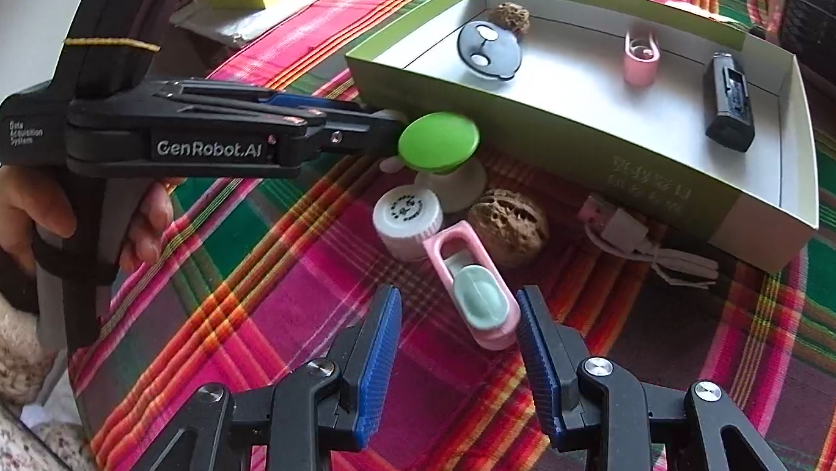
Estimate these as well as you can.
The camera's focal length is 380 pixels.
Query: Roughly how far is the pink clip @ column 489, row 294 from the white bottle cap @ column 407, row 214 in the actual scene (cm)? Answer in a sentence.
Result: The estimated distance from the white bottle cap @ column 407, row 214 to the pink clip @ column 489, row 294 is 5.1 centimetres.
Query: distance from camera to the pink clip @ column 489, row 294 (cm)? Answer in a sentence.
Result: The scene depth at the pink clip @ column 489, row 294 is 11.1 centimetres.
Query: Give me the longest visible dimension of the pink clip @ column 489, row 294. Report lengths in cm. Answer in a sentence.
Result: Taking its longest dimension, the pink clip @ column 489, row 294 measures about 4.3 centimetres.
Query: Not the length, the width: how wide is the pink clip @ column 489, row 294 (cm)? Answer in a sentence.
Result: For the pink clip @ column 489, row 294, the width is 1.7 centimetres.
